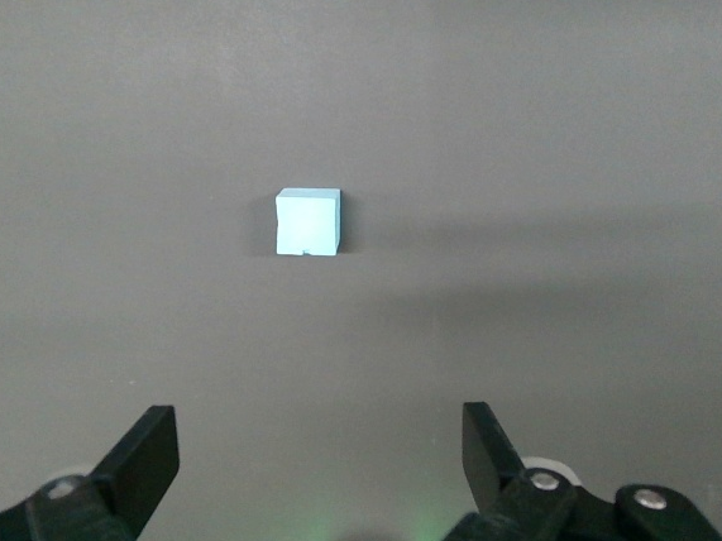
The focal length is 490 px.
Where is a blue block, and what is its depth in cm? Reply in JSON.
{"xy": [307, 212], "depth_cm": 48.8}
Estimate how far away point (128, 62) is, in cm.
51.5
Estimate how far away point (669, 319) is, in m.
0.57
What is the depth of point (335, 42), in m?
0.51
